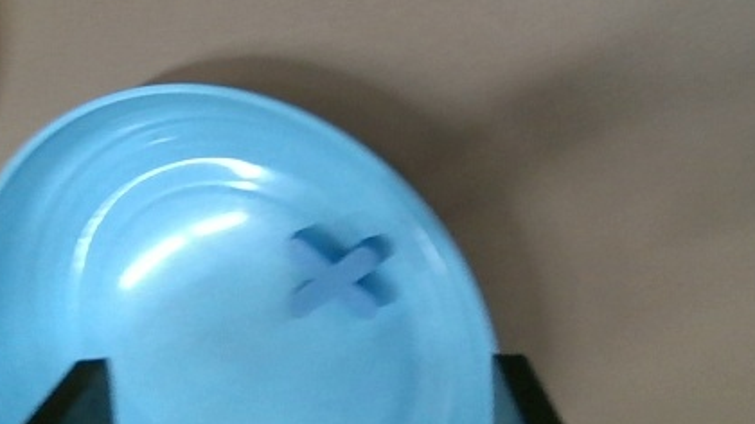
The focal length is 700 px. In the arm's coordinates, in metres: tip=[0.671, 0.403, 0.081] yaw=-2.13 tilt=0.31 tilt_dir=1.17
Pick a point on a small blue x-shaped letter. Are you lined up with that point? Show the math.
Small blue x-shaped letter: at (342, 270)
Where the gripper would land: (377, 268)
Error right in the picture ≈ -0.013 m
Error up in the picture ≈ -0.002 m
Picture right, in the arm's axes = (cos(yaw), sin(yaw)) = (cos(-2.13), sin(-2.13)) = (-0.531, -0.848)
Picture up, in the arm's axes = (-sin(yaw), cos(yaw)) = (0.848, -0.531)
Move = error right * picture right + error up * picture up = -0.013 * (-0.531, -0.848) + (-0.002) * (0.848, -0.531) = (0.005, 0.012) m
Goal = tip + move = (0.671, 0.403) + (0.005, 0.012) = (0.676, 0.415) m
Length of the move = sqrt(0.005^2 + 0.012^2) = 0.013 m
Lined up (within 0.02 m)? 0.013 < 0.02, so yes
